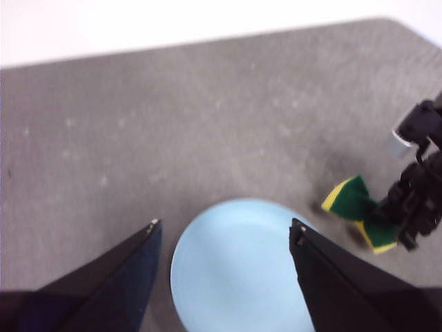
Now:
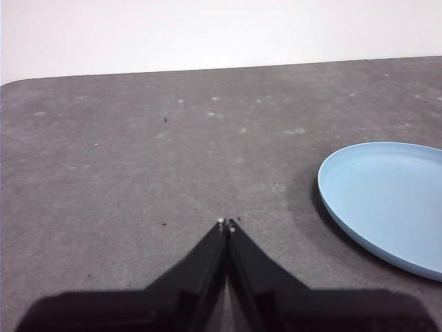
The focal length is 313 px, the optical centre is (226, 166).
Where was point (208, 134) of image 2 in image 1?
[64, 194]
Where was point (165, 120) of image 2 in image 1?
[9, 172]
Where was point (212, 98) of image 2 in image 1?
[66, 123]
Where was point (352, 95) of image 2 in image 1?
[218, 105]
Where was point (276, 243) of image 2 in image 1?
out of view
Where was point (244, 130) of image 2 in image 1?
[105, 180]
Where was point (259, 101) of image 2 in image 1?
[121, 123]
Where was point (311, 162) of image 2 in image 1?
[171, 224]
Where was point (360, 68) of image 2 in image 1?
[229, 55]
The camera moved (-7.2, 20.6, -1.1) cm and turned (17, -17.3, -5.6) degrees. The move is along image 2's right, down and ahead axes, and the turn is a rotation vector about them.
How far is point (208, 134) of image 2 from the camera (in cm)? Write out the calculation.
Same point in image 1: (64, 194)
Lens distortion: small
Corrected for the turn = (64, 194) rotated by (-17, 17.3, 5.6) degrees = (158, 274)
Shift in y = 274 − 134 = 140 px
Pixels from centre = 274 − 166 = 108 px
Depth = (focal length × move down − pixels from centre × move ahead) / shift = (313 × 20.6 − 108 × (-1.1)) / 140 = (6447.8 − (-118.8)) / 140 = 6566.6 / 140 = 46.9 cm
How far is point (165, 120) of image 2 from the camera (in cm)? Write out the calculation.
Same point in image 1: (9, 172)
Lens distortion: small
Corrected for the turn = (9, 172) rotated by (-17, 17.3, 5.6) degrees = (119, 246)
Shift in y = 246 − 120 = 126 px
Pixels from centre = 246 − 166 = 80 px
Depth = (focal length × move down − pixels from centre × move ahead) / shift = (313 × 20.6 − 80 × (-1.1)) / 126 = (6447.8 − (-88)) / 126 = 6535.8 / 126 = 51.9 cm
